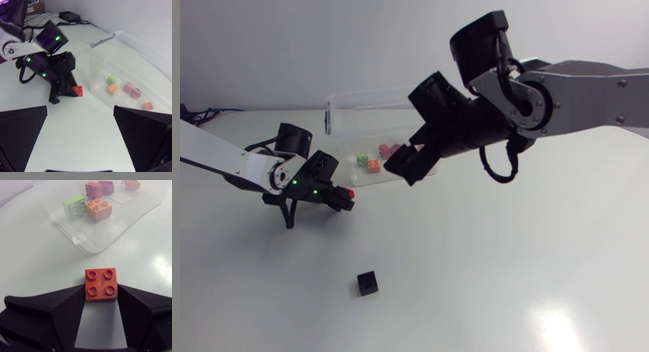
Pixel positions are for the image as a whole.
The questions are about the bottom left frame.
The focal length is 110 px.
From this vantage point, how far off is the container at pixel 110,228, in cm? 16.2 centimetres
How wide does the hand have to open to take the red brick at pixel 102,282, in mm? 31 millimetres
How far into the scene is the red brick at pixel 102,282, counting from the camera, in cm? 9.8 centimetres
